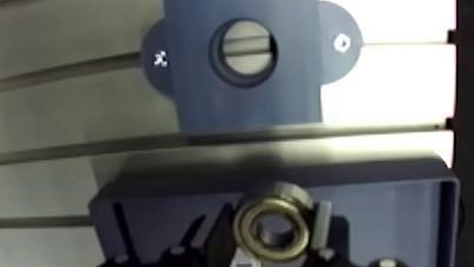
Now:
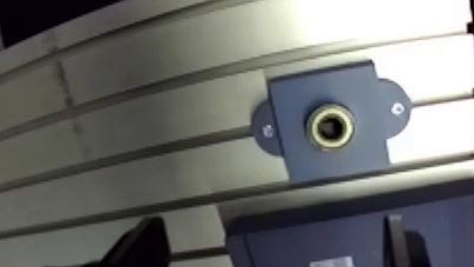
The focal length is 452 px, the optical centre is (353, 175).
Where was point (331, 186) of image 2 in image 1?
[239, 147]
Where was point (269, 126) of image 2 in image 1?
[163, 52]
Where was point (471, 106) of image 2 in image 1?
[442, 54]
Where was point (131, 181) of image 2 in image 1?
out of view
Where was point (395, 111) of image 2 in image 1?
[339, 46]
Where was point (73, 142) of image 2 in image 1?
out of view
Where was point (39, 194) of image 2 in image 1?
out of view
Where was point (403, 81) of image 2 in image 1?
[353, 8]
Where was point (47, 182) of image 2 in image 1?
out of view
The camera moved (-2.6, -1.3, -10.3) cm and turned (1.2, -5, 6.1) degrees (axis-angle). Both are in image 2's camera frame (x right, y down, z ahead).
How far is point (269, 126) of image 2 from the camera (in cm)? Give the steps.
Match in image 1: (163, 52)
Lens distortion: too large to triangulate
Depth by eye ≈ 32.5 cm
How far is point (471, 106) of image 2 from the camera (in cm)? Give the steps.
Match in image 1: (442, 54)
Lens distortion: too large to triangulate
Depth by eye ≈ 33.4 cm
